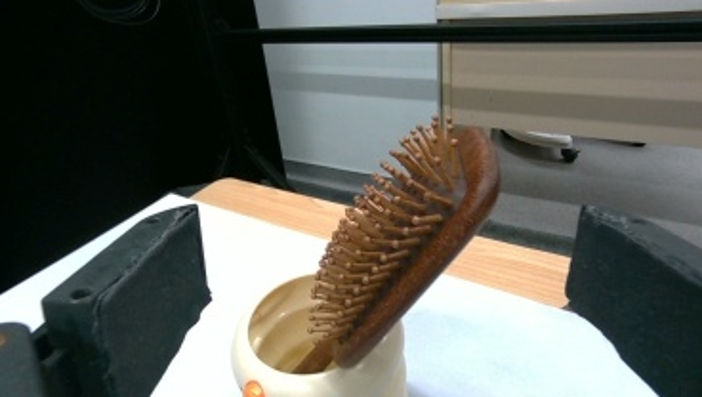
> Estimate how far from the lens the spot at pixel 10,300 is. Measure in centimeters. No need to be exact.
44 centimetres
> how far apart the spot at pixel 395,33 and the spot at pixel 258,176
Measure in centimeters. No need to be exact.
82 centimetres
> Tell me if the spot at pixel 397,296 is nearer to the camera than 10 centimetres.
no
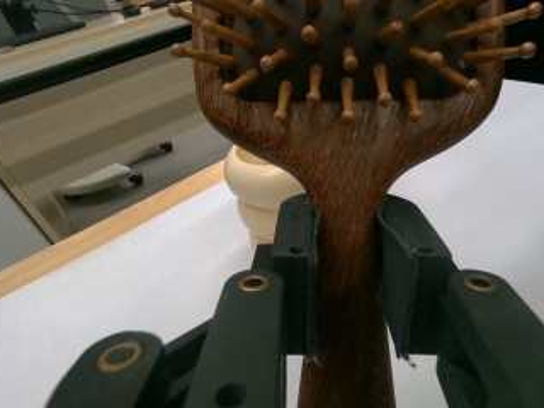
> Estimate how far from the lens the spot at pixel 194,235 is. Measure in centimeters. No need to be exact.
38 centimetres
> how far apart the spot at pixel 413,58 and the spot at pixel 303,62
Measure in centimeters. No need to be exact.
2 centimetres
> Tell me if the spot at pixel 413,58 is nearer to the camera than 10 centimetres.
yes
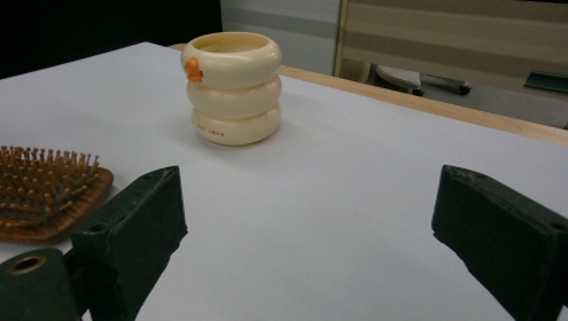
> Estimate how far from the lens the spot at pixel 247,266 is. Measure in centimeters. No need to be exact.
20 centimetres
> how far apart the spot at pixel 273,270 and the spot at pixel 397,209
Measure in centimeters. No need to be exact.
12 centimetres
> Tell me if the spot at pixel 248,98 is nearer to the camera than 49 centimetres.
yes
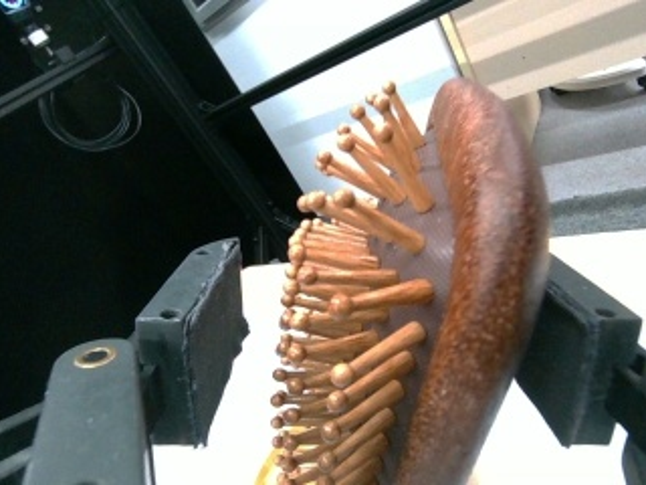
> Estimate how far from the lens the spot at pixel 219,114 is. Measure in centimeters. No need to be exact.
132 centimetres
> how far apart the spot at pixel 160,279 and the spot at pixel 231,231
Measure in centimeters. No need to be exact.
30 centimetres
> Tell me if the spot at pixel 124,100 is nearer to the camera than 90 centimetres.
no
